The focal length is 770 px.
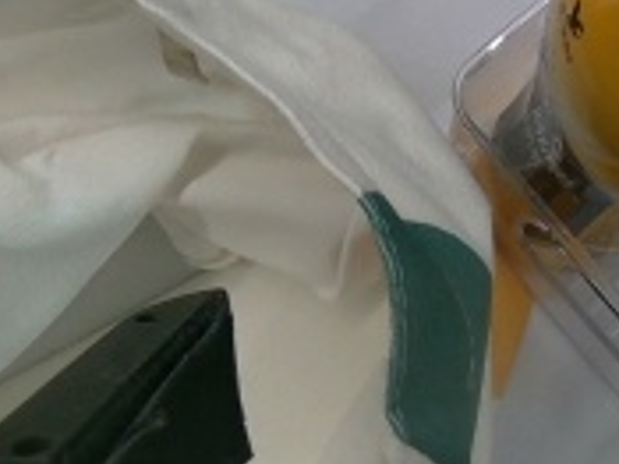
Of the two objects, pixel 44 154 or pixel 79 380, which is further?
pixel 44 154

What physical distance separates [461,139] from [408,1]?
0.192 feet

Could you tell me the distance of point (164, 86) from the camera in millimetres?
199

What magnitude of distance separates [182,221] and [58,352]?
0.207ft

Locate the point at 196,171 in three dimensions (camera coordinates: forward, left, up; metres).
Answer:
(0.189, 0.025, 0.014)

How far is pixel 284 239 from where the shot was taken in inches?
8.02

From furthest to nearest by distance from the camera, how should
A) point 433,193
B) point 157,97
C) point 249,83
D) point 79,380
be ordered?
point 157,97 > point 433,193 > point 249,83 > point 79,380

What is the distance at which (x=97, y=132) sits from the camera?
0.612 feet

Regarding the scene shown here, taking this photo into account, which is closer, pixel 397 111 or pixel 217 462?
pixel 217 462

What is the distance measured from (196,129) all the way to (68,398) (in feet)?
0.378

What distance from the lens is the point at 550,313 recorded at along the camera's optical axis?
24.0cm

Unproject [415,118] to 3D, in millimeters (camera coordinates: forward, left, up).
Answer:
(178, -25, 26)

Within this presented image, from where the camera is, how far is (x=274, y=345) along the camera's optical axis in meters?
0.243

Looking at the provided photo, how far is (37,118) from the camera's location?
18.9 cm

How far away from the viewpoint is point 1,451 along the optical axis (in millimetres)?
68

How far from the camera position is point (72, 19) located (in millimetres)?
183

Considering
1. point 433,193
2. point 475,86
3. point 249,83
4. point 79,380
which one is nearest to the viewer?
point 79,380

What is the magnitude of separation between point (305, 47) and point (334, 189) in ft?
0.116

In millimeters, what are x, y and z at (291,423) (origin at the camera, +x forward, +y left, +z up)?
(239, 5, -59)

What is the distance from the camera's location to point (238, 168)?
192mm

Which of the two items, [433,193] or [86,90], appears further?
[86,90]

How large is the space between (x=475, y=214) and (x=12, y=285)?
0.339 feet
